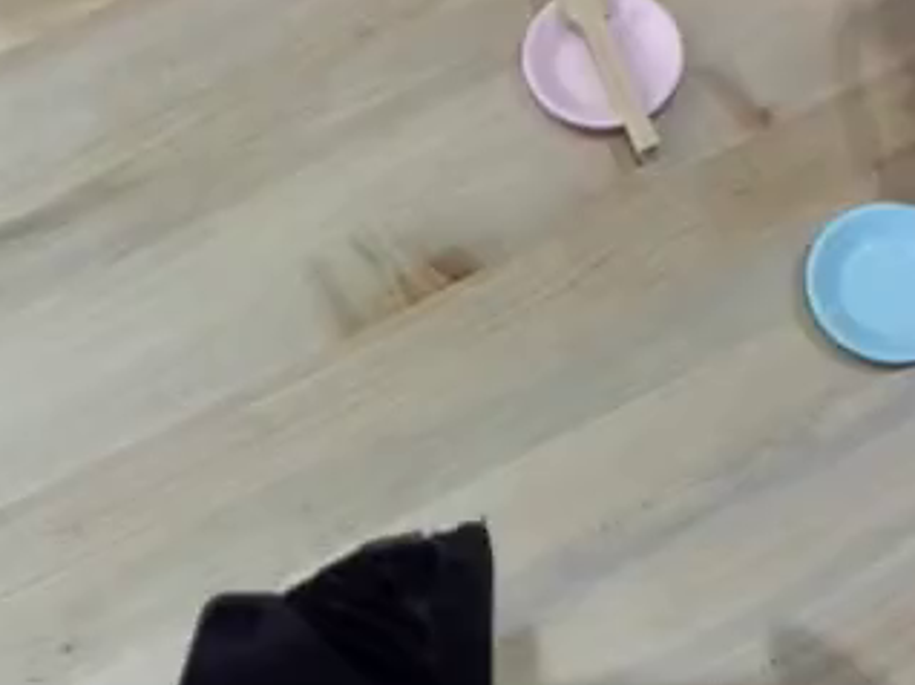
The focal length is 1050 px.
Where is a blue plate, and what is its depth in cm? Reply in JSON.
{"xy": [890, 266], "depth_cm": 49.5}
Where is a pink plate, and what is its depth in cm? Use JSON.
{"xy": [556, 61], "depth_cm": 52.7}
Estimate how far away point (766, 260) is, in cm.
50.3
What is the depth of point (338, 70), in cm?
53.6
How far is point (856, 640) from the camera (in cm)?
46.2
